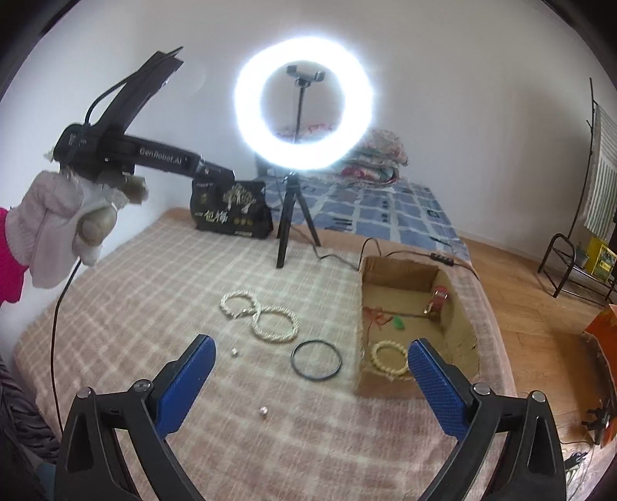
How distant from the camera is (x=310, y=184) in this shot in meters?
1.126

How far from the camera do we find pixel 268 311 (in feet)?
1.290

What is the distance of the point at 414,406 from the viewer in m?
0.252

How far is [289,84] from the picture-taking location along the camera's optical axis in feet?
4.198

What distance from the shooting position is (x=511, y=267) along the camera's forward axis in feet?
4.055

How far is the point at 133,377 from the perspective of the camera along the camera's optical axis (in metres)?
0.249

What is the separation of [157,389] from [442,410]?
0.105 m

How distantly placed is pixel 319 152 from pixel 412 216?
2.081 ft

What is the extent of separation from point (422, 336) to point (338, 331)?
0.466 feet

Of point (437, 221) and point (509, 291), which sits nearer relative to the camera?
point (437, 221)

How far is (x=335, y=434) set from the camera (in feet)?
0.744

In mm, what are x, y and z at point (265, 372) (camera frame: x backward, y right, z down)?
(-294, -61, 142)

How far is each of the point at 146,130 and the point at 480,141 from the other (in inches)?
72.67

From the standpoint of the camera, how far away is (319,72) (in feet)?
0.998

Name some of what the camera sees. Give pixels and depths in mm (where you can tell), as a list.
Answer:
- dark bangle (316,360)
- cardboard box (461,308): 329 mm
- bead bracelet (390,358)

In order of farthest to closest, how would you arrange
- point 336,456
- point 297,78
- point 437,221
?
1. point 437,221
2. point 297,78
3. point 336,456

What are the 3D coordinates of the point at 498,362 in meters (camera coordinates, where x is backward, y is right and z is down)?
(-0.281, 0.317, 0.159)

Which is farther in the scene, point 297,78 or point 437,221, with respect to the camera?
point 437,221
